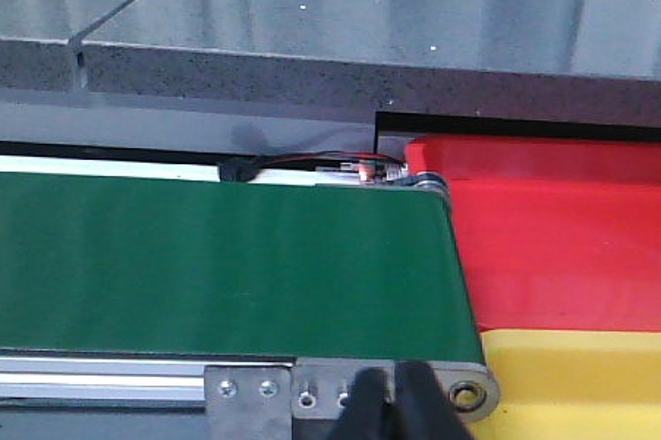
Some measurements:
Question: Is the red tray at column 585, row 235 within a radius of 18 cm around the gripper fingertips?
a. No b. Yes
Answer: a

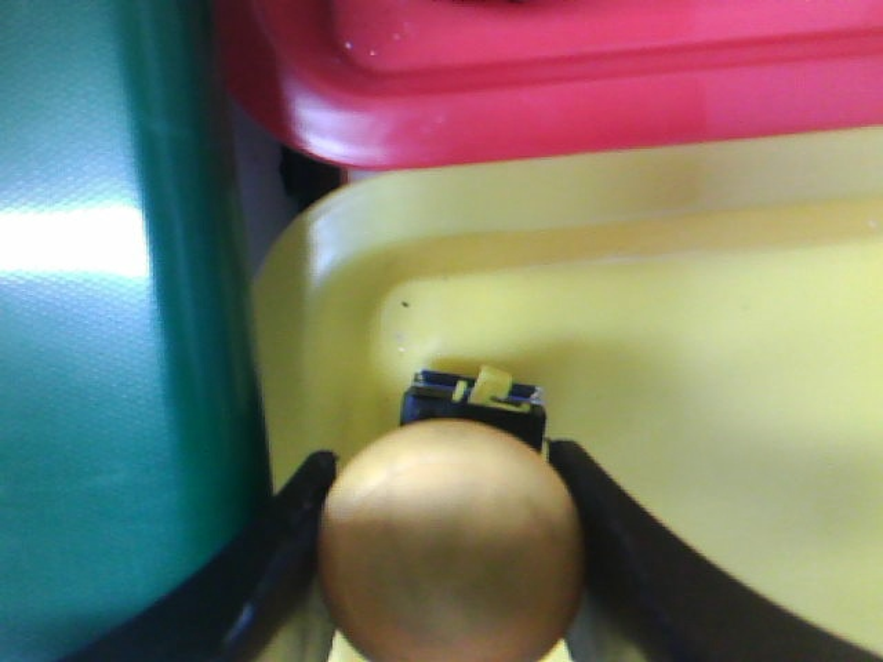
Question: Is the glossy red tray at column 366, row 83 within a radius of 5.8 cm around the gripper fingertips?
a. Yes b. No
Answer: b

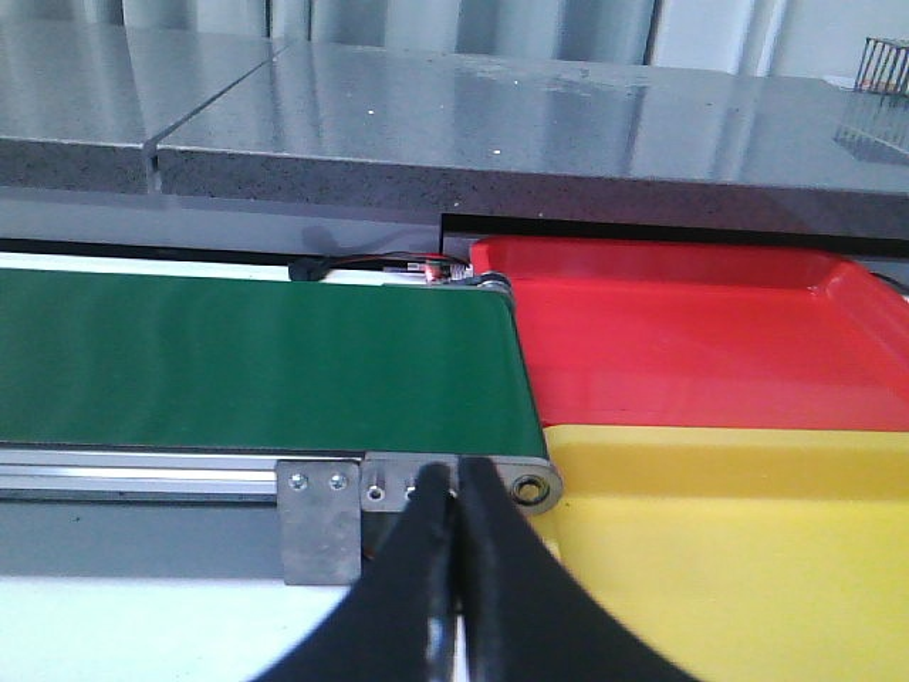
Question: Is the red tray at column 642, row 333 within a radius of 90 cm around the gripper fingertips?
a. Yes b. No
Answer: a

